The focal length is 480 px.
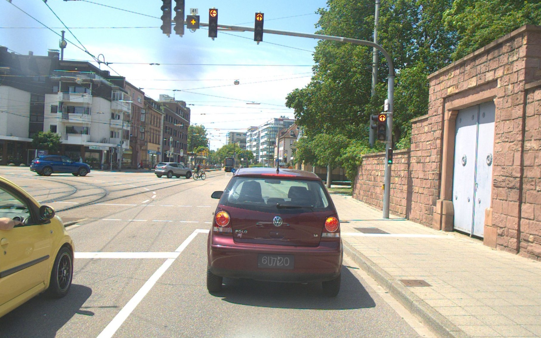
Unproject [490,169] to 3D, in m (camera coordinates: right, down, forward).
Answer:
(4.70, 0.02, 10.32)

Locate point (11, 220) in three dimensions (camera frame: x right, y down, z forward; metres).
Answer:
(-2.53, 0.48, 4.73)

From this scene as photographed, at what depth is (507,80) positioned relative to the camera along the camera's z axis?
909cm

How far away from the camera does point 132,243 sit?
908 centimetres

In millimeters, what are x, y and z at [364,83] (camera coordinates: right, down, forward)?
(5096, -4386, 26017)

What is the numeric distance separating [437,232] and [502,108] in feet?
11.0

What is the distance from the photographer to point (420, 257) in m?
7.96

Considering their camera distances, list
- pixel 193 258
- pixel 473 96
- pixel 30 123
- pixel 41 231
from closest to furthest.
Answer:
1. pixel 41 231
2. pixel 193 258
3. pixel 473 96
4. pixel 30 123

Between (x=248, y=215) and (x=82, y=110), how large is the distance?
7144cm

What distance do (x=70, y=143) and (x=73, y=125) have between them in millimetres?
3182

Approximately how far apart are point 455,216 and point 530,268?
16.3ft

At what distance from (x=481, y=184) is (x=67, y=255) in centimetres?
872

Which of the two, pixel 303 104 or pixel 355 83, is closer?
pixel 355 83

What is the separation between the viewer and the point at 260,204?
6775 millimetres

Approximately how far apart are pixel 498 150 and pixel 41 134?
66.2 meters

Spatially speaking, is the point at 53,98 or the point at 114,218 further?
the point at 53,98

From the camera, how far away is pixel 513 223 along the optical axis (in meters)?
8.72

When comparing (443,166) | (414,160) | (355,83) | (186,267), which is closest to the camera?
(186,267)

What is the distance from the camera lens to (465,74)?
36.5 feet

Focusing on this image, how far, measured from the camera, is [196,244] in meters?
9.12

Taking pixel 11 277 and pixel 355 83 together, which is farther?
pixel 355 83

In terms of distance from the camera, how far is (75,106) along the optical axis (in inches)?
2767

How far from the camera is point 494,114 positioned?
33.5ft
